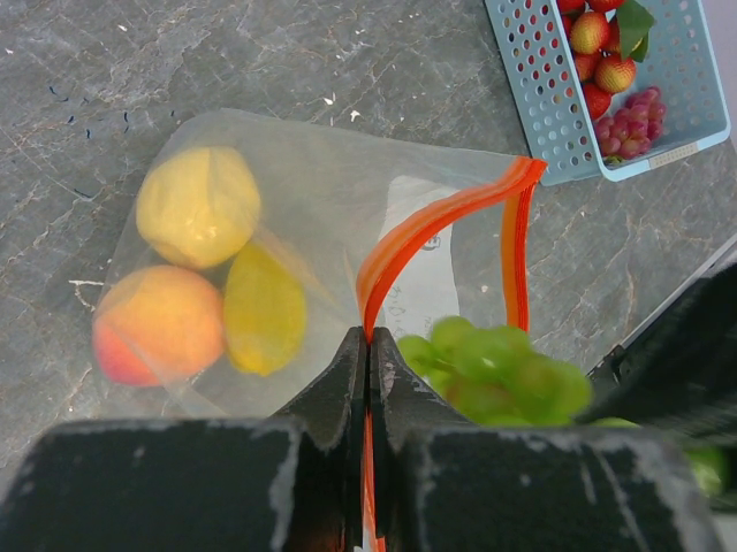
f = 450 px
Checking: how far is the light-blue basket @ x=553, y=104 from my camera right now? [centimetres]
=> 41.3 centimetres
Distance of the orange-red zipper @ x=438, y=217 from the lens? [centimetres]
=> 14.2 centimetres
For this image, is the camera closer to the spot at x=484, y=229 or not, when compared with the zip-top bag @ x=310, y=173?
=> no
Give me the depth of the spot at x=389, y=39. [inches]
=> 16.0 inches
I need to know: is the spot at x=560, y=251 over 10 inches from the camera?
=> yes
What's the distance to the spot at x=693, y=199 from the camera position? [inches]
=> 22.6 inches
